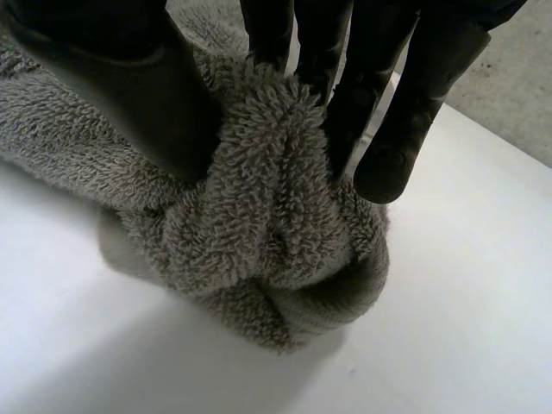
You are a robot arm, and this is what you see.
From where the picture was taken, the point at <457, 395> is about 15.4 centimetres away.
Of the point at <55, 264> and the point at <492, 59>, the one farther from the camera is the point at <492, 59>.
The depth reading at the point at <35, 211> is 14.4 centimetres.
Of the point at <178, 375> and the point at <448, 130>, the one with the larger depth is the point at <448, 130>.
